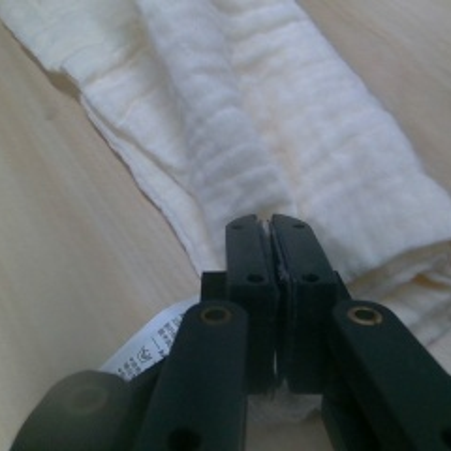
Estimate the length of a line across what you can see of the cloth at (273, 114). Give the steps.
Real size ≈ 6.9 cm
Endpoints: (159, 208), (341, 59)
Size in the image = √((341 - 159)² + (208 - 59)²) = 235 px
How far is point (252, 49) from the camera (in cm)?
13.0
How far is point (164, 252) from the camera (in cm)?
12.6
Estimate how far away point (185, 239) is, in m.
0.118
